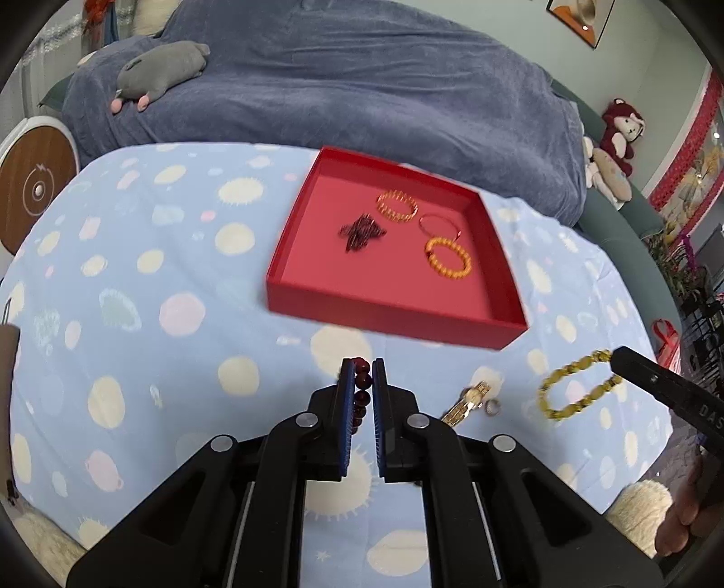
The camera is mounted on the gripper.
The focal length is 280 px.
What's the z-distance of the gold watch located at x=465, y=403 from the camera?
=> 225 millimeters
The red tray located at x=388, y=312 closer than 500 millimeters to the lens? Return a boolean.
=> true
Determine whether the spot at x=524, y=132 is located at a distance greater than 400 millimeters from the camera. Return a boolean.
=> true
